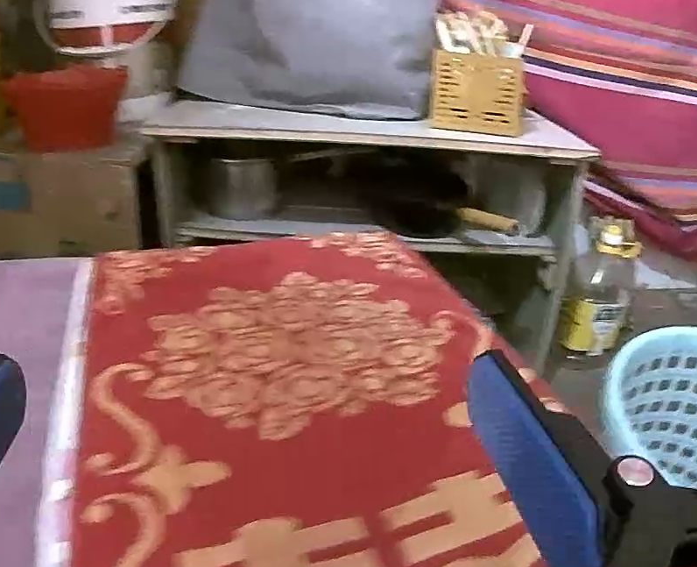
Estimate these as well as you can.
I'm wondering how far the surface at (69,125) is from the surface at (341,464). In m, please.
Roughly 0.726 meters

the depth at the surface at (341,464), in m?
Roughly 0.321 meters

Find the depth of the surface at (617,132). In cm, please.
Roughly 118.2 centimeters

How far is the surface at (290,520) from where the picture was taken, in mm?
Roughly 279 millimeters

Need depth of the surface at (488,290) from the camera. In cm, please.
Roughly 120.4 centimeters

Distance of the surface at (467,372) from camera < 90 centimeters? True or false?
True

